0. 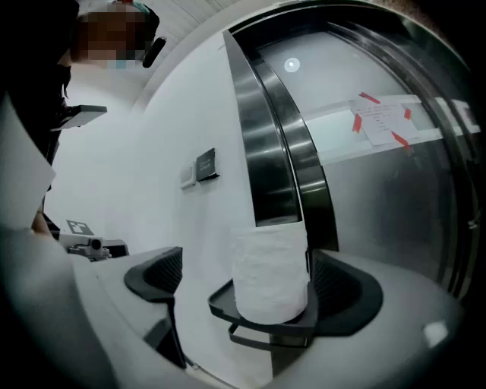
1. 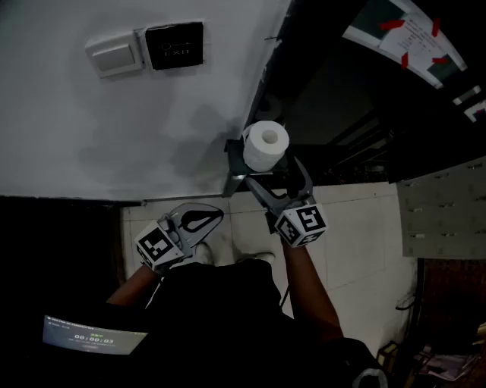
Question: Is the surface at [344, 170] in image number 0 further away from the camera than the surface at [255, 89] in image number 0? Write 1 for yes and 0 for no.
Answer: 1

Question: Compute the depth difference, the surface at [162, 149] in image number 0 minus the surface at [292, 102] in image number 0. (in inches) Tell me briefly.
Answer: 5.3 inches farther.

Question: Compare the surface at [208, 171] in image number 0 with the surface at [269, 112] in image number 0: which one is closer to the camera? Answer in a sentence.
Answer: The surface at [269, 112] in image number 0 is in front.

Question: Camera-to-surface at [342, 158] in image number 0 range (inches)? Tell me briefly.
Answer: 12.5 inches.

